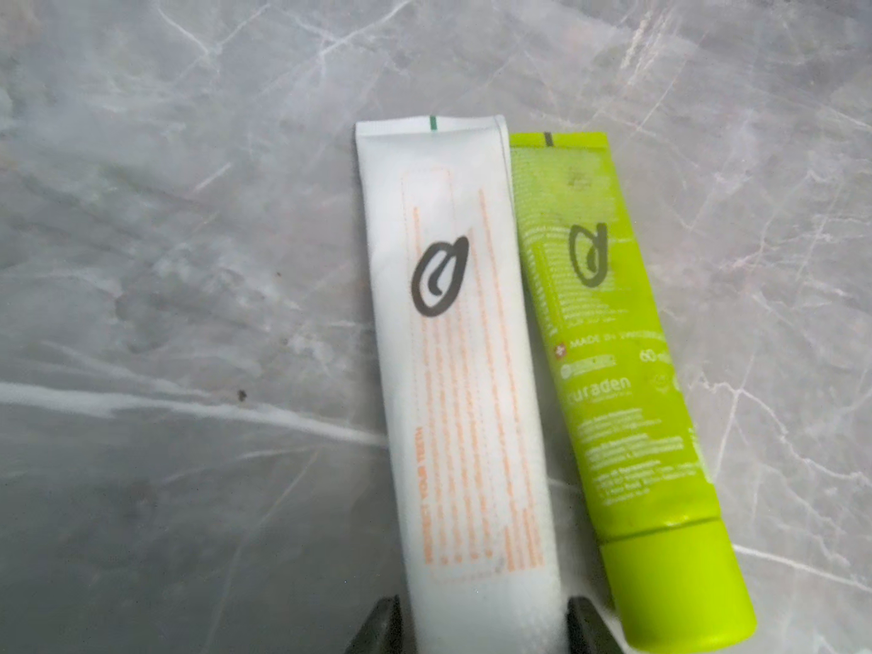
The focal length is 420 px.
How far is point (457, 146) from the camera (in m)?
0.118
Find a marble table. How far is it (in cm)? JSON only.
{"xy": [136, 327], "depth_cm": 10.3}
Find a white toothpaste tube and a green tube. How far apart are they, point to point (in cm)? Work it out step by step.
White toothpaste tube: at (462, 392), depth ~ 9.4 cm
Green tube: at (619, 392), depth ~ 9.9 cm
Difference across the image ~ 3.6 cm
Depth difference = 9.9 - 9.4 = 0.5 cm
Distance = sqrt(difference across the image**2 + depth difference**2) = sqrt(3.6**2 + 0.5**2) = 3.6 cm
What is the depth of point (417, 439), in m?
0.090
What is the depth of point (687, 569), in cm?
8.4
